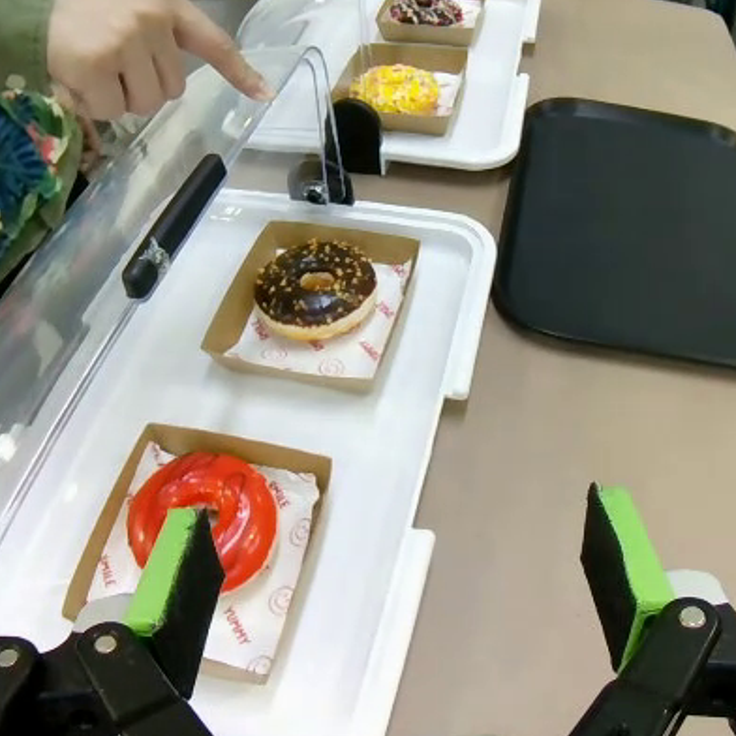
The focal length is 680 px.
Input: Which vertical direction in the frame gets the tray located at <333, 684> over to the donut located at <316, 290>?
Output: up
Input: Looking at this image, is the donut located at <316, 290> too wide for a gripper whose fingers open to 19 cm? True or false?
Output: false
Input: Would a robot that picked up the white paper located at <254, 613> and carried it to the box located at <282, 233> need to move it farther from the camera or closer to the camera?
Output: farther
